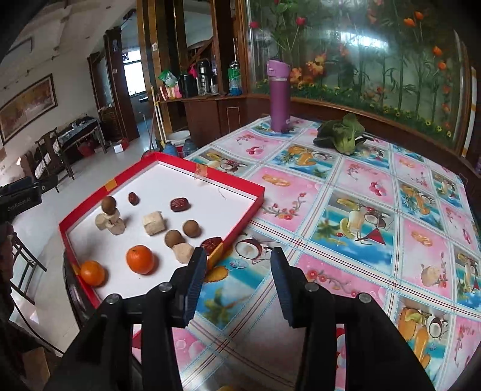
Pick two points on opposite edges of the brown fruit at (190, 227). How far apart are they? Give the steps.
Real size: about 2.3 cm
Opposite edges: (187, 220), (195, 237)
Size in pixels = sqrt((195 - 187)^2 + (237 - 220)^2) = 19 px
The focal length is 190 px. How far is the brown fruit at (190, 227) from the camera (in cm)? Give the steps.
Distance = focal length * real size / size in pixels = 190 * 2.3 / 19 = 23.0 cm
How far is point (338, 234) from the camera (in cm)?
22.2
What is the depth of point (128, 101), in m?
2.69
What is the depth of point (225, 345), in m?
0.13
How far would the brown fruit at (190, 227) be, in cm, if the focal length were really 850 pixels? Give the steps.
Distance = focal length * real size / size in pixels = 850 * 2.3 / 19 = 102.9 cm
